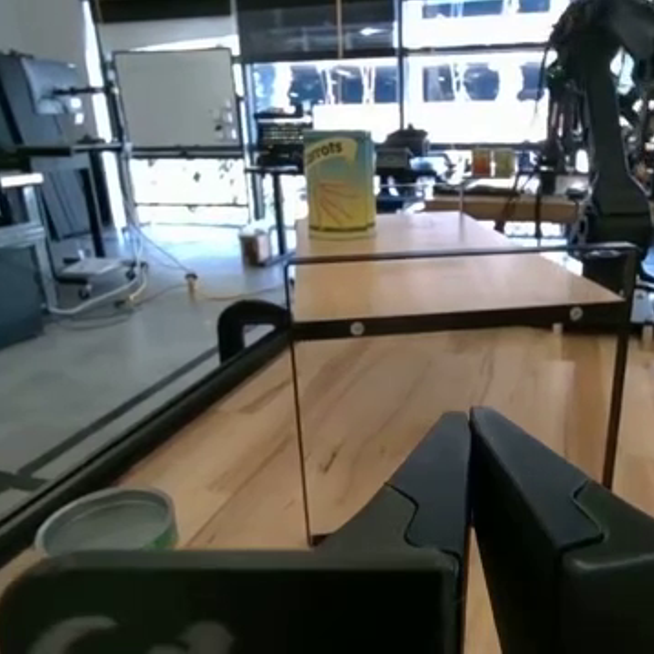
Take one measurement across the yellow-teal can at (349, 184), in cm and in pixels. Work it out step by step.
Physical size ≈ 6.0 cm
Opposite edges: (307, 184), (373, 184)
Apparent size = 373 - 307 = 66 px
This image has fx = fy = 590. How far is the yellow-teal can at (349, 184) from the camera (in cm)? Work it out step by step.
Depth = focal length * physical size / apparent size = 590 * 6.0 / 66 = 53.6 cm
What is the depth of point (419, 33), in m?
4.04
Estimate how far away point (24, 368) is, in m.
2.88
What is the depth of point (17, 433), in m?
2.26
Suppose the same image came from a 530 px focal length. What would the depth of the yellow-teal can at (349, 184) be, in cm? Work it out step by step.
Depth = focal length * physical size / apparent size = 530 * 6.0 / 66 = 48.2 cm
